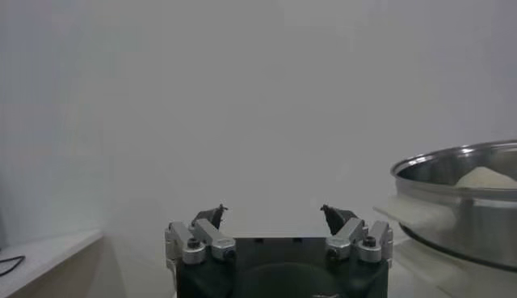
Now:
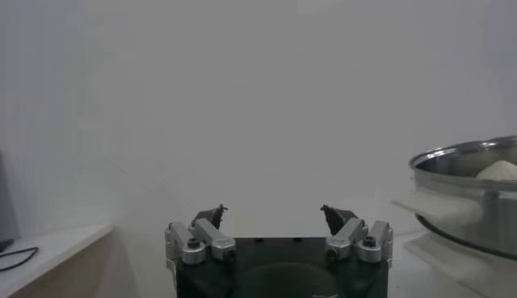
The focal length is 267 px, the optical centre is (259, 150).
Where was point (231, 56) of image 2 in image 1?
[220, 63]
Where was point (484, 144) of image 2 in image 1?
[463, 150]
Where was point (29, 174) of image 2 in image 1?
[16, 181]
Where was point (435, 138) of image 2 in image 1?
[420, 143]
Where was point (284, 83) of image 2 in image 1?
[272, 89]
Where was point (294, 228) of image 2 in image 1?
[283, 233]
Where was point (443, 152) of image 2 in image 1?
[424, 159]
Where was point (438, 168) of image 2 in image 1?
[419, 175]
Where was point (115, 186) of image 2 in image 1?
[105, 193]
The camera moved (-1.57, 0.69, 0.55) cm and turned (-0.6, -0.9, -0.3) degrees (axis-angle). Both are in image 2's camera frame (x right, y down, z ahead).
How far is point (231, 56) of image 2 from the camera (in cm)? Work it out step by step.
Match in image 1: (220, 63)
Lens distortion: small
With the camera's turn undone = (220, 63) rotated by (0.6, 0.9, 0.3) degrees = (225, 60)
Disparity in x = 225 - 231 = -6 px, too small to triangulate
Estimated depth: about 58.8 cm
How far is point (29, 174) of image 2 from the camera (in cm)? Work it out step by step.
Match in image 1: (16, 181)
Lens distortion: small
With the camera's turn undone = (16, 181) rotated by (0.6, 0.9, 0.3) degrees = (24, 177)
Disparity in x = 24 - 29 = -5 px, too small to triangulate
Estimated depth: about 62.8 cm
